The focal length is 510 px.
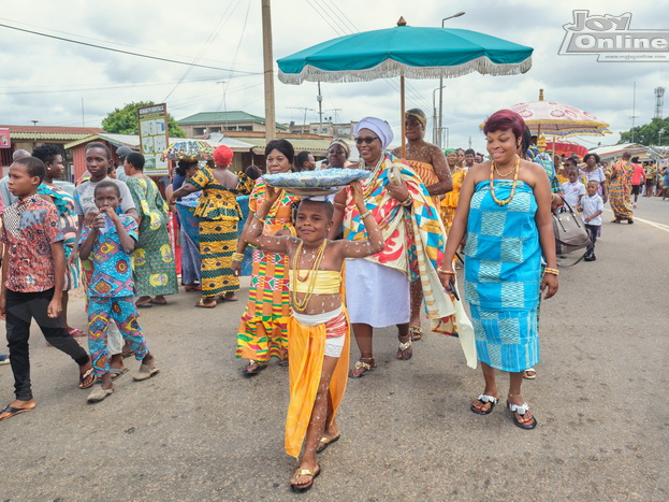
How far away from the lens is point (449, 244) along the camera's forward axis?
131 inches

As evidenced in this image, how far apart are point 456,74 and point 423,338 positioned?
2419 mm

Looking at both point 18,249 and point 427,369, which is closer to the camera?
point 18,249

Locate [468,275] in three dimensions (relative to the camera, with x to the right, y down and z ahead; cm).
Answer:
(87, 16, 333)

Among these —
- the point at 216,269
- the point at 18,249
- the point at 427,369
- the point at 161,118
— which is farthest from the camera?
the point at 161,118

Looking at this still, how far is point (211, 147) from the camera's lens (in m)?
7.02

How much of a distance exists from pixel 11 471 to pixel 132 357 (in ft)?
5.94

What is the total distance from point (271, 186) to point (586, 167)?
33.2 feet

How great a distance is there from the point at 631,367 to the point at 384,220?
228 cm

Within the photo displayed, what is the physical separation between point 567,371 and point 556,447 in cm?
124

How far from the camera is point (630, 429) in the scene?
3102mm

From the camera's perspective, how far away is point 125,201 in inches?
166

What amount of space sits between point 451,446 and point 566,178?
8818 millimetres

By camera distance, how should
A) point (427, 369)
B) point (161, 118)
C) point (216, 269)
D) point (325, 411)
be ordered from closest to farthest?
1. point (325, 411)
2. point (427, 369)
3. point (216, 269)
4. point (161, 118)

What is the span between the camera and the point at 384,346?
473 centimetres

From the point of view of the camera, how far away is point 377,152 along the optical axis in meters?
3.93

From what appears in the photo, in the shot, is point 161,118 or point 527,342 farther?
point 161,118

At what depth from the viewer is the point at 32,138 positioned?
22.7 metres

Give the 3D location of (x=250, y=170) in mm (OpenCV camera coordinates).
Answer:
(-1105, -1060, 6666)

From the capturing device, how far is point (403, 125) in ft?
13.9

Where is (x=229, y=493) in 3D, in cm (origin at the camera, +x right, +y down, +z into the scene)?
(-53, 122, 254)

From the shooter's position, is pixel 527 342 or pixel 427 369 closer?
pixel 527 342

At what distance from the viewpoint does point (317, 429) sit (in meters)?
2.68
